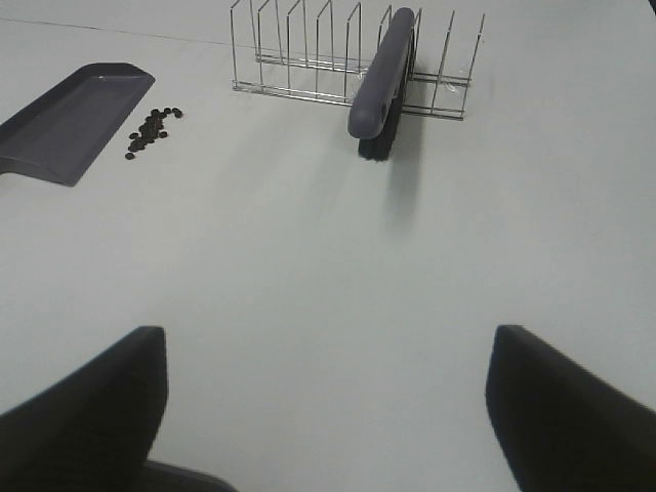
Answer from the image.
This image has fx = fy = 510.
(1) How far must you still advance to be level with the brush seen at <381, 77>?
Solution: 35.8 centimeters more.
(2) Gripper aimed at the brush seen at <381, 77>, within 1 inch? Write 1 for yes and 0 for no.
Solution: 0
